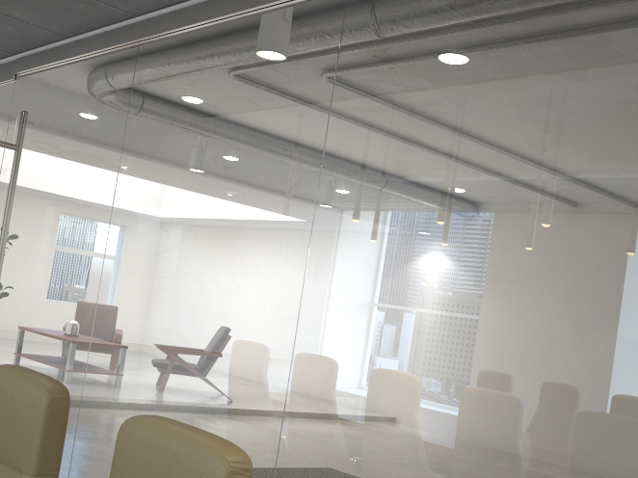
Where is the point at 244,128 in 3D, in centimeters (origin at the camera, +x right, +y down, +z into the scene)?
(-42, -61, 477)

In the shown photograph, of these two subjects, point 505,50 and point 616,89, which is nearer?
point 616,89

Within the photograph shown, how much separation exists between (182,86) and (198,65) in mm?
178

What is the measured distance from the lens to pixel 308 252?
166 inches

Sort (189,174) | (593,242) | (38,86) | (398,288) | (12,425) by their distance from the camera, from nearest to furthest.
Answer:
(12,425), (593,242), (398,288), (189,174), (38,86)

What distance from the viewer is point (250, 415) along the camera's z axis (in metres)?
4.31

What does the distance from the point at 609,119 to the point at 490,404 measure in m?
1.15

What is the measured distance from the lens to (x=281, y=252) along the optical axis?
4.35 metres

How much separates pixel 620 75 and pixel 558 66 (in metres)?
0.27

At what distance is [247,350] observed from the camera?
4.42 m

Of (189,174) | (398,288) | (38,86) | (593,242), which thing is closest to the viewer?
(593,242)

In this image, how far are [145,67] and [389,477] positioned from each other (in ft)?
10.9

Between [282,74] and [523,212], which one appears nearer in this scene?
[523,212]

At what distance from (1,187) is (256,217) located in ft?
11.4

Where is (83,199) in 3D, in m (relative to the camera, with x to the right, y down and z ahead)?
(-1.67, -0.28, 6.01)

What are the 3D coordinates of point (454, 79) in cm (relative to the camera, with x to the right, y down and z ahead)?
(58, -68, 373)

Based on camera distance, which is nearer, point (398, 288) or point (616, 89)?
point (616, 89)

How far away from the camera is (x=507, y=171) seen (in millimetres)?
3451

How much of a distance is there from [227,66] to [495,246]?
2.24m

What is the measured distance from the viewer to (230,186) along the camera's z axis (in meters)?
4.77

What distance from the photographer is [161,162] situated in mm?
5337

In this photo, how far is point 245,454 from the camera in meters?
1.70

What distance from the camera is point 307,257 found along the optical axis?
421cm
